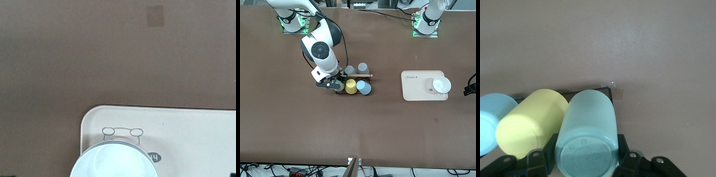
In this picture, how far from the camera is the surface at <221, 43>? Answer: 0.493 m
What's the depth to the surface at <73, 138>? Answer: 0.537 m
Camera-to-surface at <76, 17> range? Answer: 0.500 m
